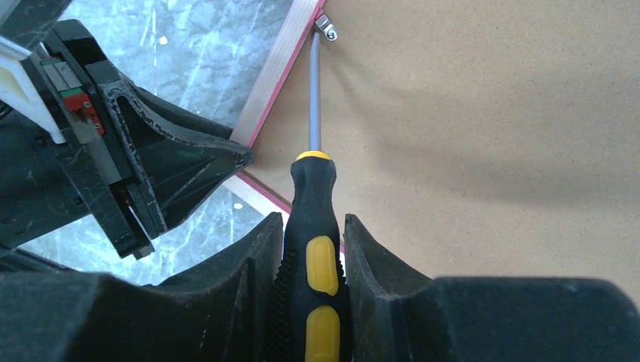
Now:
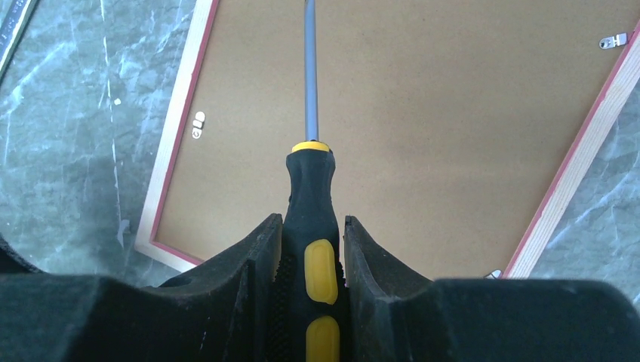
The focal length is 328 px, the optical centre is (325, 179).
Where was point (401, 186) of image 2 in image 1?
[525, 214]
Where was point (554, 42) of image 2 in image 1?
out of view
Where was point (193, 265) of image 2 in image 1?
hidden
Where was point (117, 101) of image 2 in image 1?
[163, 40]
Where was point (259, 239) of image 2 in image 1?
on the gripper
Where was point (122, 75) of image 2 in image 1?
[171, 6]
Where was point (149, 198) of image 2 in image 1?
hidden
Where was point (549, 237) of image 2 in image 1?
out of view
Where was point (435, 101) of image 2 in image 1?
[617, 103]
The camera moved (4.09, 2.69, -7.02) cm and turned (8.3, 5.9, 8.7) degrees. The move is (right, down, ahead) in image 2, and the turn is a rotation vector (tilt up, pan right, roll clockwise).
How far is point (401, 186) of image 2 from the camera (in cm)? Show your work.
In image 1: (525, 214)
Lens distortion: small
Corrected for the turn = (525, 214) rotated by (-8.3, -5.9, -8.7) degrees = (491, 232)
Disparity in x = 491 - 401 = 90 px
Pixels from centre = 491 - 325 = 166 px
Depth = (focal length × move right - pixels from centre × move ahead) / disparity = (328 × 4.09 - 166 × (-7.02)) / 90 = (1341.52 - (-1165.32)) / 90 = 2506.84 / 90 = 27.9 cm
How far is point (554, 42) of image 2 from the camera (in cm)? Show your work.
In image 1: out of view, so can't triangulate
Depth by eye ≈ 23.7 cm
